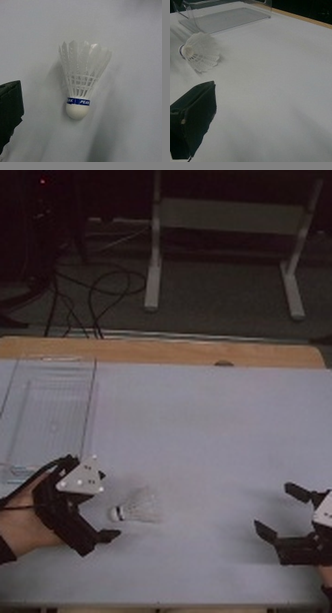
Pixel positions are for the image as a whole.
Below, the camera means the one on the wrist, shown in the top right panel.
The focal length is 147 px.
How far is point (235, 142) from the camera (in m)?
0.159
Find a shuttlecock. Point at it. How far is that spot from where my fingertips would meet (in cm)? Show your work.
Where the fingertips would meet: at (273, 89), depth: about 11.2 cm
Shuttlecock: at (200, 51), depth: about 25.7 cm
Ahead = object depth - fingertip depth = 25.7 - 11.2 = 14.5 cm
Right of the fingertips: about -11.7 cm
Down from the fingertips: about -5.9 cm
Straight-line distance = sqrt(ahead^2 + right^2 + down^2) = sqrt(14.5^2 + (-11.7)^2 + (-5.9)^2) = 19.5 cm
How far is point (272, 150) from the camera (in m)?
0.153
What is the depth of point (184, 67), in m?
0.263
